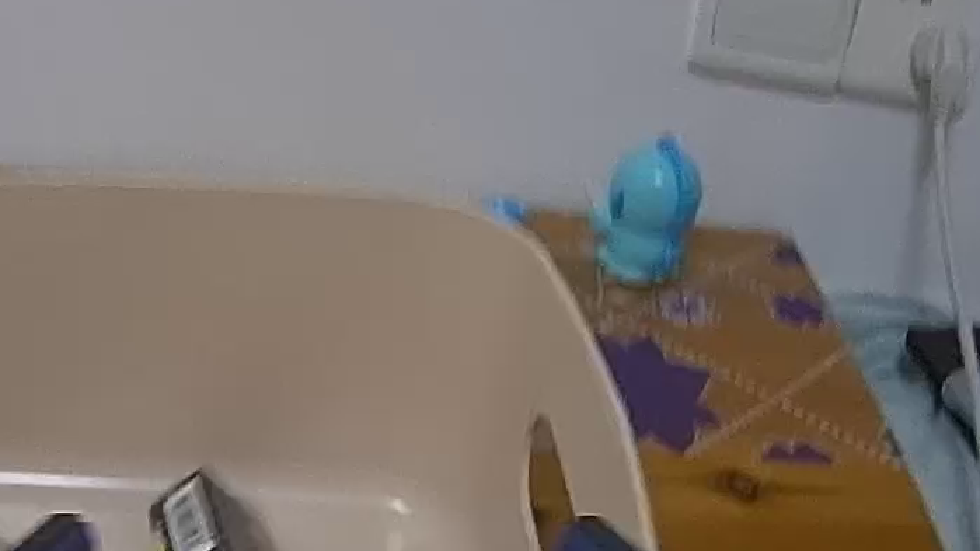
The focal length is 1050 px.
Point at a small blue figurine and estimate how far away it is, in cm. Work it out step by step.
Position in the image: (655, 192)
Opposite edges: (622, 283), (671, 135)
Apparent span = sqrt((671 - 622)^2 + (283 - 135)^2) = 156 px
True span ≈ 7.8 cm
Depth = focal length * true span / apparent span = 1050 * 7.8 / 156 = 52.5 cm
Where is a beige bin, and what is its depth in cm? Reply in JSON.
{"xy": [0, 351], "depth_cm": 33.6}
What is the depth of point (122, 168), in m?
0.577
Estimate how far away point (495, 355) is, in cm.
31.1
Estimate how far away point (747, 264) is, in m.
0.531
